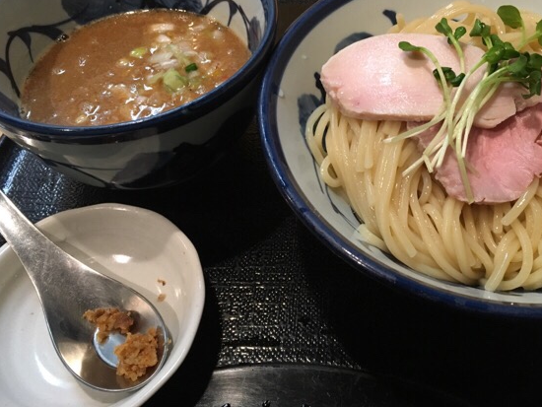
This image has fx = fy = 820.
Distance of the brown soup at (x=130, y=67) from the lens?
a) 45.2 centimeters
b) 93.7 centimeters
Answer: a
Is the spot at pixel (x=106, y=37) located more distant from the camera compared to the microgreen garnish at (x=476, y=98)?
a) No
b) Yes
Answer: b
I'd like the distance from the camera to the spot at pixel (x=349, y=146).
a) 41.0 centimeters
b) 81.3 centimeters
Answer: a
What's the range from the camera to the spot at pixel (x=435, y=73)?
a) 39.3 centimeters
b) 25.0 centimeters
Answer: a
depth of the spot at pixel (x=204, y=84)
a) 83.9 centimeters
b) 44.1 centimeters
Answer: b
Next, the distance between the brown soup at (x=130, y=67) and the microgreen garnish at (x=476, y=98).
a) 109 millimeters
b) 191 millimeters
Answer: b
